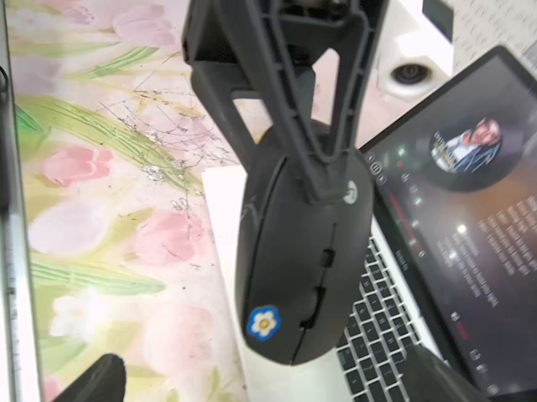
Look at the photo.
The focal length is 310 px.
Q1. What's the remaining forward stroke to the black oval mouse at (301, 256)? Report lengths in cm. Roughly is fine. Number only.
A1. 3

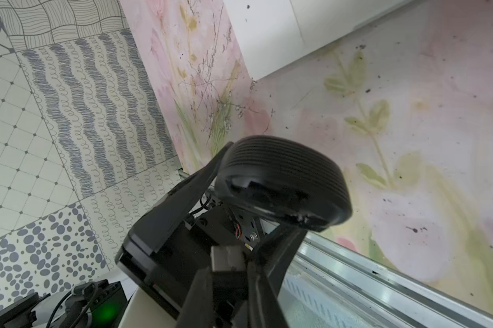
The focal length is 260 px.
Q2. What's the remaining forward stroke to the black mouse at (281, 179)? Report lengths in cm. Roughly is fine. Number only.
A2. 2

